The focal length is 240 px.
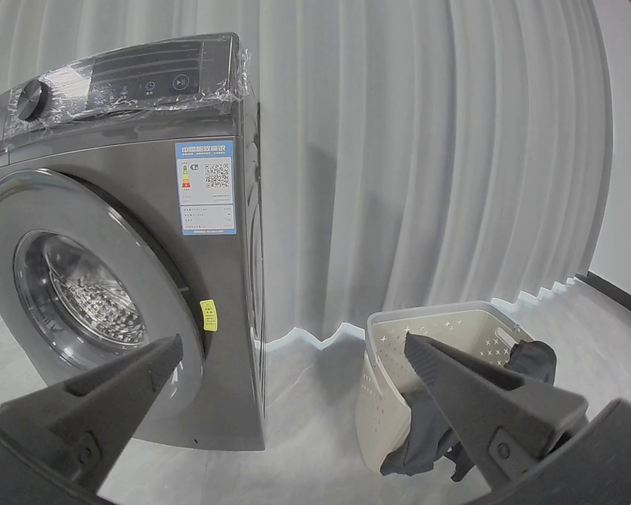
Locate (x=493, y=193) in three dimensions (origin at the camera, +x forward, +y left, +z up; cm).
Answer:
(79.3, -69.7, 20.6)

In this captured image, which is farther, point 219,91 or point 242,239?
point 242,239

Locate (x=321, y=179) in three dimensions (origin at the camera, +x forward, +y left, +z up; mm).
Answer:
(702, -20, 222)

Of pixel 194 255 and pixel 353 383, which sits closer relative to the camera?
pixel 194 255

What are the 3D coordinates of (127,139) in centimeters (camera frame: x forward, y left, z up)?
(20.1, 21.5, 12.6)

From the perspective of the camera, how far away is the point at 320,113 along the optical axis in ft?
2.04

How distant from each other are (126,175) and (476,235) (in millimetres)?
1072

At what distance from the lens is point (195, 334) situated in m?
0.28

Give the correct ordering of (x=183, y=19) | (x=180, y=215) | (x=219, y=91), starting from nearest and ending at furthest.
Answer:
(x=219, y=91) < (x=180, y=215) < (x=183, y=19)

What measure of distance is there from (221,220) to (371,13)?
80.8cm

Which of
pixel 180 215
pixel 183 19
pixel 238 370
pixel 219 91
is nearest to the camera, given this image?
pixel 219 91

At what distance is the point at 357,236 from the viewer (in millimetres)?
844

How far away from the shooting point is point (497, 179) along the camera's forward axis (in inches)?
30.86

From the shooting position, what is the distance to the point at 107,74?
0.536 ft

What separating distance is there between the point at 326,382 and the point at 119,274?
71.8 centimetres

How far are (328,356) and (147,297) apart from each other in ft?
2.46

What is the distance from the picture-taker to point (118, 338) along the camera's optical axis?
403mm

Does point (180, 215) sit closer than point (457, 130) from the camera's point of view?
Yes

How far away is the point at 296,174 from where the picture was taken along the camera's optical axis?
0.71 m

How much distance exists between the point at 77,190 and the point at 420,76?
0.87 metres

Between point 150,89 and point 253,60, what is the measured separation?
478 millimetres

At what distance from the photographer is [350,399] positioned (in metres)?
0.71

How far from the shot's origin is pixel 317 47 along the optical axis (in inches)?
21.17
